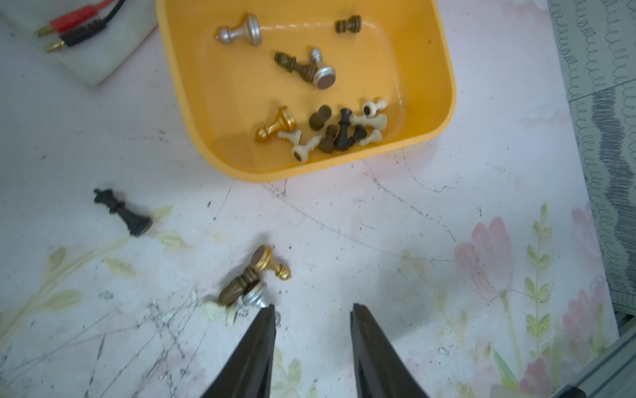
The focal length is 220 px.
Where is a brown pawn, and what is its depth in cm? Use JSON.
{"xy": [352, 25], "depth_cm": 24.9}
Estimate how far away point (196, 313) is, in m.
0.203
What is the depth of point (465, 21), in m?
0.318
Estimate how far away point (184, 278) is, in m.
0.202
